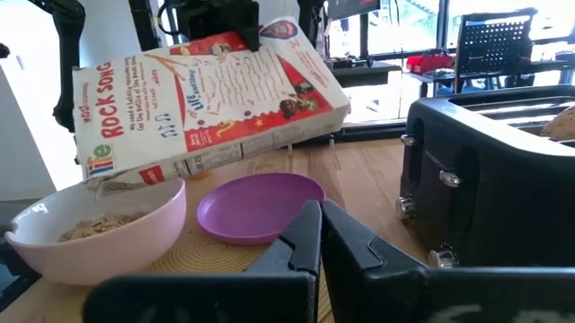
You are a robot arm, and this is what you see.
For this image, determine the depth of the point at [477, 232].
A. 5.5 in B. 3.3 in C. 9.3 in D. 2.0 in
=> C
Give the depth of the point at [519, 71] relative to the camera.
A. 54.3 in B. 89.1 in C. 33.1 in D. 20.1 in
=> B
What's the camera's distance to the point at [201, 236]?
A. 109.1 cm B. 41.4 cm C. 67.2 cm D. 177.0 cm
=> B
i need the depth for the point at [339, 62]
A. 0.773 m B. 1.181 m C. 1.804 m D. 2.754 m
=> B
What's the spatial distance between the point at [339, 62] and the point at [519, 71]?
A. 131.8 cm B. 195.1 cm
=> B
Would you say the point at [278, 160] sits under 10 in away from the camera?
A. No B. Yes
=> A
